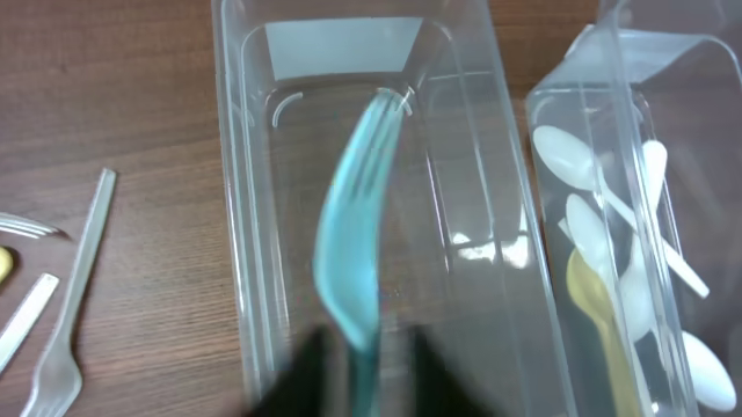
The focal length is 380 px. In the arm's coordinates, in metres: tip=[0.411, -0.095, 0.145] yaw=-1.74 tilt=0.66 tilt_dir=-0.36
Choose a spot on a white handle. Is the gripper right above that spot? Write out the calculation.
White handle: pixel (26, 319)
Where the gripper would land: (336, 306)
Error right in the picture ≈ -0.182 m
Error up in the picture ≈ -0.007 m
Picture right, in the arm's axes = (cos(yaw), sin(yaw)) = (cos(-1.74), sin(-1.74)) = (-0.168, -0.986)
Picture up, in the arm's axes = (-sin(yaw), cos(yaw)) = (0.986, -0.168)
Move = error right × picture right + error up × picture up = -0.182 × (-0.168, -0.986) + (-0.007) × (0.986, -0.168) = (0.024, 0.181) m
Target = tip + move = (0.411, -0.095) + (0.024, 0.181) = (0.435, 0.086) m
Distance to move = √(0.024² + 0.181²) = 0.183 m
Lined up (within 0.02 m)? 0.183 ≥ 0.02, so no
